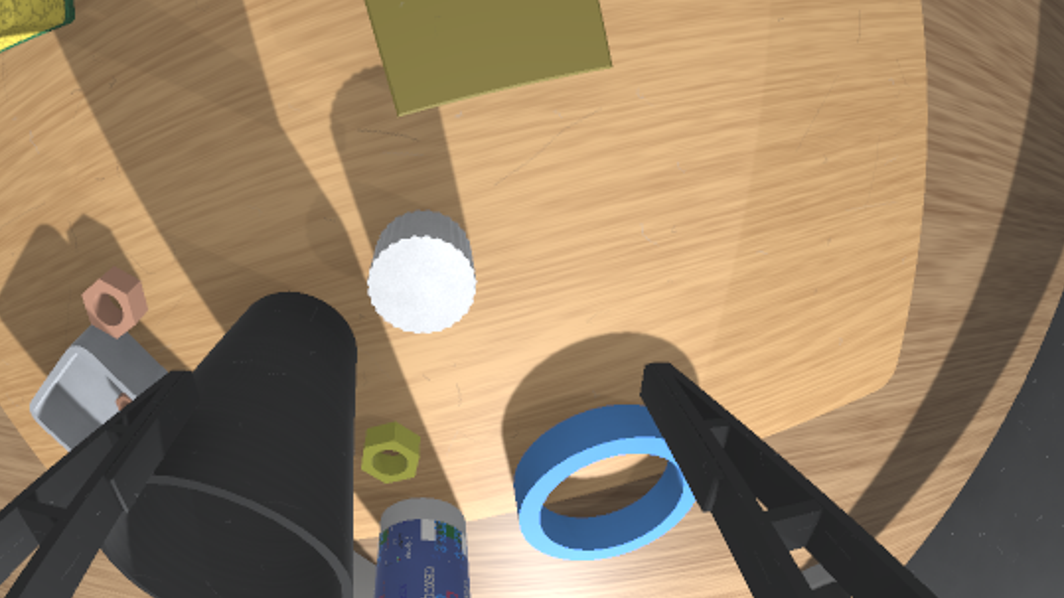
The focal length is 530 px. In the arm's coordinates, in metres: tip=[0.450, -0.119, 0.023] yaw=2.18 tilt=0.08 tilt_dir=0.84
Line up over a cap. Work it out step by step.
Cap: pixel (423, 273)
Where the gripper would land: (419, 274)
Offset right in the image ≈ 0.001 m
Offset up in the image ≈ 0.000 m
Image right, in the arm's axes = (cos(yaw), sin(yaw)) = (cos(2.18), sin(2.18)) = (-0.572, 0.820)
Image up, in the arm's axes = (-sin(yaw), cos(yaw)) = (-0.820, -0.572)
Move = offset right · image right + offset up · image up = 0.001 · (-0.572, 0.820) + 0.000 · (-0.820, -0.572) = (-0.001, 0.001) m
New position = tip + move = (0.450, -0.119) + (-0.001, 0.001) = (0.449, -0.118) m
Distance to move = √((-0.001)² + 0.001²) = 0.001 m
Lined up already (within 0.02 m)? 0.001 < 0.02, so yes
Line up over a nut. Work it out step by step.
Nut: pixel (385, 462)
Where the gripper would land: (419, 274)
Offset right in the image ≈ -0.023 m
Offset up in the image ≈ -0.110 m
Image right, in the arm's axes = (cos(yaw), sin(yaw)) = (cos(2.18), sin(2.18)) = (-0.572, 0.820)
Image up, in the arm's axes = (-sin(yaw), cos(yaw)) = (-0.820, -0.572)
Move = offset right · image right + offset up · image up = -0.023 · (-0.572, 0.820) + (-0.110) · (-0.820, -0.572) = (0.103, 0.044) m
New position = tip + move = (0.450, -0.119) + (0.103, 0.044) = (0.553, -0.075) m
Distance to move = √(0.103² + 0.044²) = 0.112 m
Lined up already (within 0.02 m)? 0.112 ≥ 0.02, so no
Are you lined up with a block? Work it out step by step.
Block: pixel (486, 16)
Where the gripper would land: (419, 274)
Offset right in the image ≈ 0.021 m
Offset up in the image ≈ 0.082 m
Image right, in the arm's axes = (cos(yaw), sin(yaw)) = (cos(2.18), sin(2.18)) = (-0.572, 0.820)
Image up, in the arm's axes = (-sin(yaw), cos(yaw)) = (-0.820, -0.572)
Move = offset right · image right + offset up · image up = 0.021 · (-0.572, 0.820) + 0.082 · (-0.820, -0.572) = (-0.079, -0.030) m
New position = tip + move = (0.450, -0.119) + (-0.079, -0.030) = (0.371, -0.149) m
Distance to move = √((-0.079)² + (-0.030)²) = 0.085 m
Lined up (within 0.02 m)? 0.085 ≥ 0.02, so no
